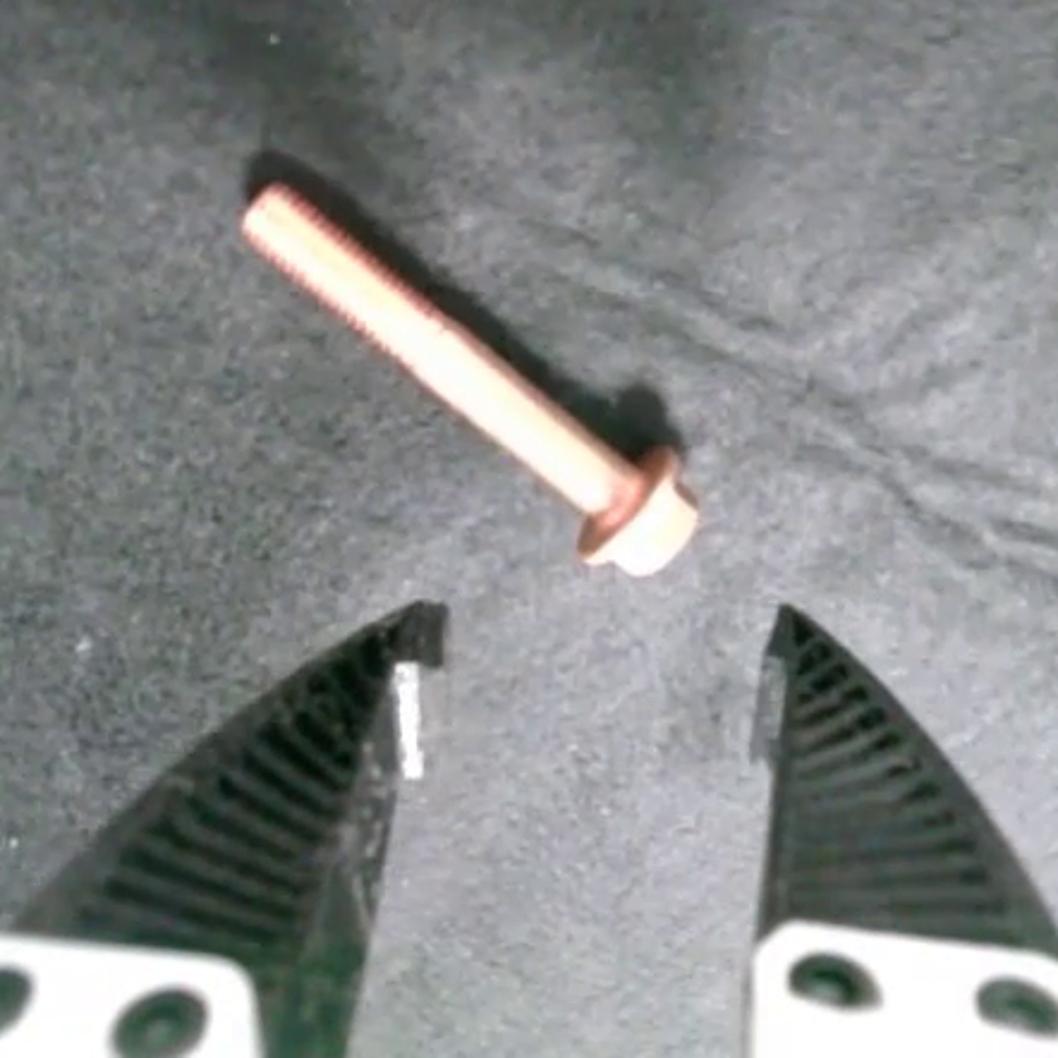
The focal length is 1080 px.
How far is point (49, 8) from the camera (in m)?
0.141
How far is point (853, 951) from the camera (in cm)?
7.7
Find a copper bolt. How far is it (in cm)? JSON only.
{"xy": [465, 377], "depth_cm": 15.7}
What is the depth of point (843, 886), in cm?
8.6
